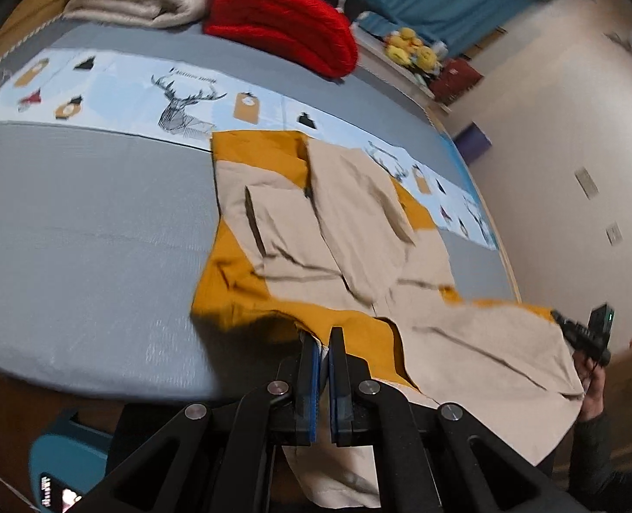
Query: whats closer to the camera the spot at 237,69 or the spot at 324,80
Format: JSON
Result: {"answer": "spot at 237,69"}
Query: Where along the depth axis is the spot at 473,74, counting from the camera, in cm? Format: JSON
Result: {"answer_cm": 117.2}
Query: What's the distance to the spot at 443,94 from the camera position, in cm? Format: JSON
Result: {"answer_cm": 135.0}
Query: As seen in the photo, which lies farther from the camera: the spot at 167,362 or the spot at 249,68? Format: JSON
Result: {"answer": "spot at 249,68"}
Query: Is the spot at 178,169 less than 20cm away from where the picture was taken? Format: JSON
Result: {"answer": false}
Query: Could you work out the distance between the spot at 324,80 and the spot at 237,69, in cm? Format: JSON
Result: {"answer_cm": 37.4}
